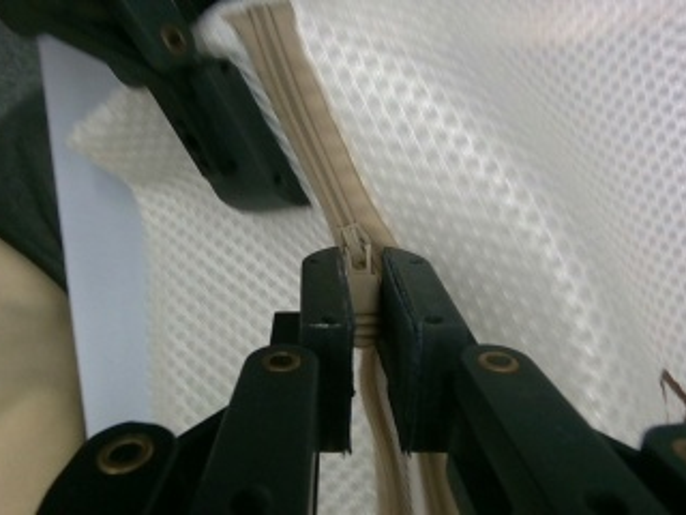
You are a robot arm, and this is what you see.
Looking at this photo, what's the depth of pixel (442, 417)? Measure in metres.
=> 0.073 m
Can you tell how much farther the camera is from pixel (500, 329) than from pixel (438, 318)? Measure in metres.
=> 0.023 m
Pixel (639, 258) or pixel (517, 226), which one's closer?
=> pixel (517, 226)
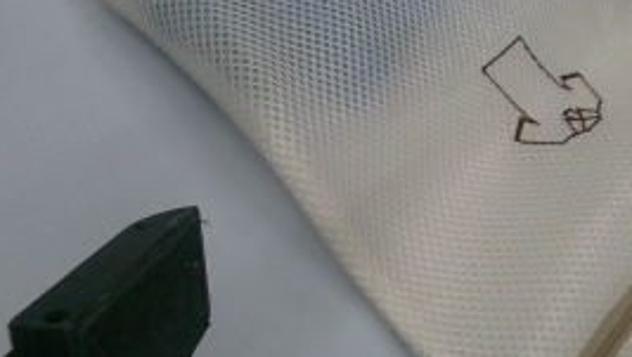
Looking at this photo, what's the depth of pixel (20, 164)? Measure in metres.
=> 0.235 m
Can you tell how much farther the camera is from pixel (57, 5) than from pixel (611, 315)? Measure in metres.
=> 0.093 m
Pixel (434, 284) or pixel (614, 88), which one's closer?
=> pixel (434, 284)
